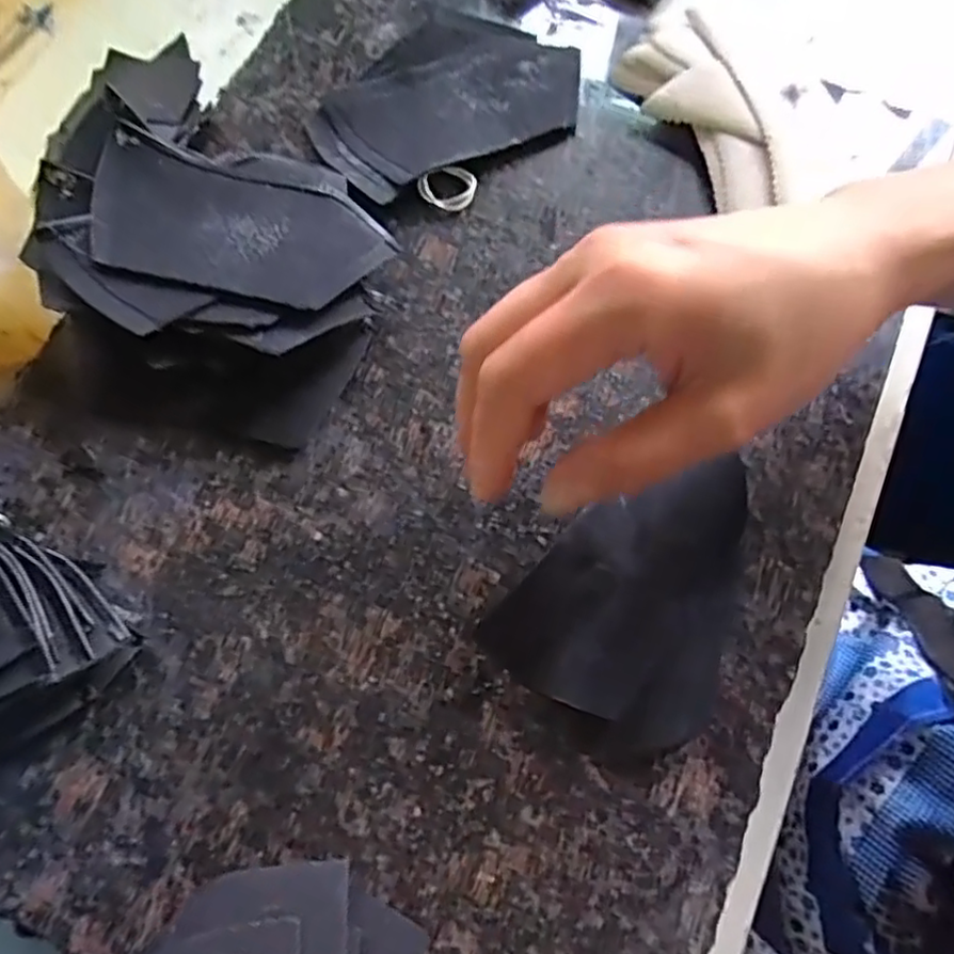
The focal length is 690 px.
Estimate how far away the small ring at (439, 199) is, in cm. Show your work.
Endpoints: (416, 185), (477, 185)
Actual size ≈ 3.0 cm
Size in pixels = 477 − 416 = 61 px
Distance = focal length × actual size / size in pixels = 690 × 3.0 / 61 = 33.9 cm
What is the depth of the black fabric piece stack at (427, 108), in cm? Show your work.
Endpoints: (317, 154), (578, 50)
Actual size ≈ 14.2 cm
Size in pixels = √((578 − 317)² + (154 − 50)²) = 281 px
Distance = focal length × actual size / size in pixels = 690 × 14.2 / 281 = 34.9 cm
